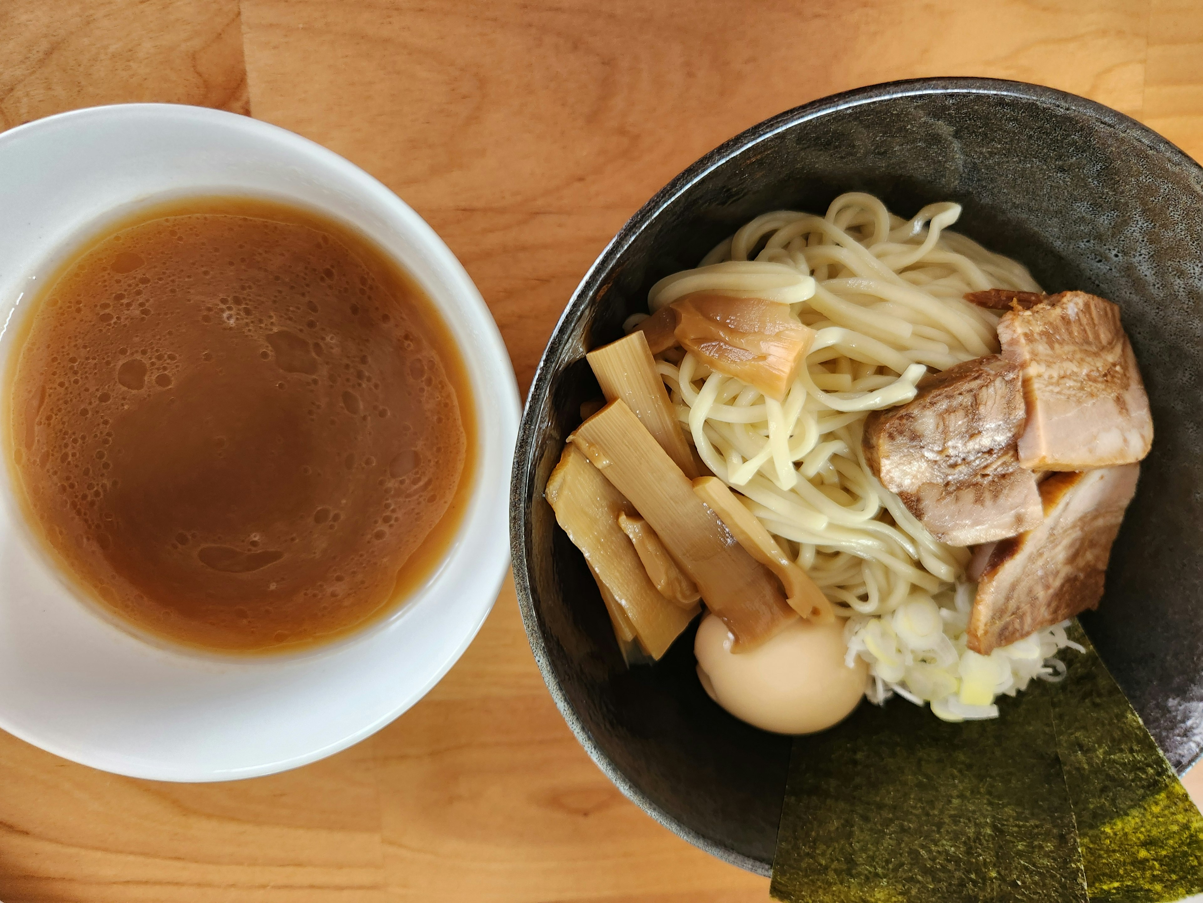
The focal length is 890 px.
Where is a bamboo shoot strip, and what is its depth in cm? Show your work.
Location: (684, 525)
Edge pixels: (594, 414), (773, 633)
Size in the image = √((773 - 594)² + (633 - 414)²) = 283 px
Real size ≈ 7.8 cm
Distance from the camera = focal length × real size / size in the image = 890 × 7.8 / 283 = 24.5 cm
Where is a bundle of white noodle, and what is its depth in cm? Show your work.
Location: (822, 424)
Edge pixels: (804, 214), (941, 716)
Size in the image = √((941 - 804)² + (716 - 214)²) = 520 px
Real size ≈ 14.9 cm
Distance from the camera = focal length × real size / size in the image = 890 × 14.9 / 520 = 25.5 cm
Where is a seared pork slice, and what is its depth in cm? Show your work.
Location: (958, 453)
Edge pixels: (936, 373), (982, 542)
Size in the image = √((982 - 936)² + (542 - 373)²) = 175 px
Real size ≈ 4.7 cm
Distance from the camera = focal length × real size / size in the image = 890 × 4.7 / 175 = 23.9 cm
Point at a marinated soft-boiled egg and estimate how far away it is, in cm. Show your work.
Location: (782, 676)
Edge pixels: (698, 663), (864, 688)
Size in the image = √((864 - 698)² + (688 - 663)²) = 168 px
Real size ≈ 4.9 cm
Distance from the camera = focal length × real size / size in the image = 890 × 4.9 / 168 = 26.0 cm
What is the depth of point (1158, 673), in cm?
25.4
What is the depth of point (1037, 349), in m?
0.238
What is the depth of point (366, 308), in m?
0.262
